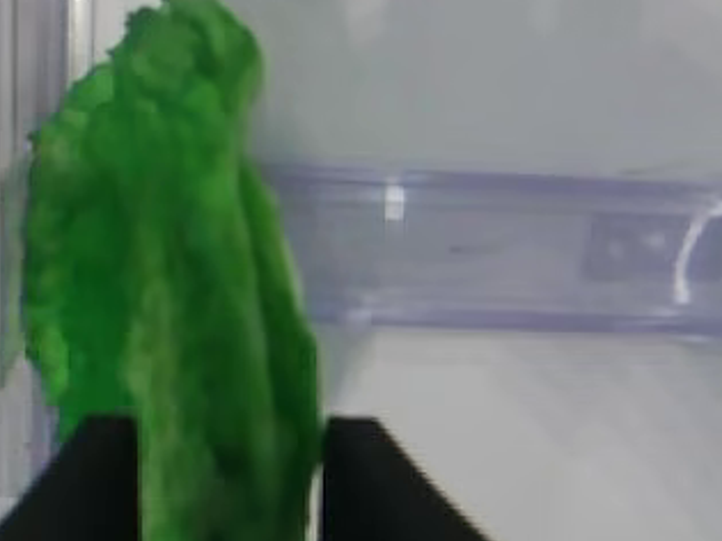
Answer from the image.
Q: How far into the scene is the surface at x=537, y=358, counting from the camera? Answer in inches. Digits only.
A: 9.6
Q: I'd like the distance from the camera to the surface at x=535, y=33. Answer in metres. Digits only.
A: 0.219
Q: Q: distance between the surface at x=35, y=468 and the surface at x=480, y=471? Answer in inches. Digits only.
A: 3.8
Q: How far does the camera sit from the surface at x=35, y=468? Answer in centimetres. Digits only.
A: 23.8
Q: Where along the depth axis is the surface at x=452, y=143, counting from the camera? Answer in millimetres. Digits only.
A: 224
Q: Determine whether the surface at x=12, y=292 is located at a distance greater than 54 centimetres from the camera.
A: no
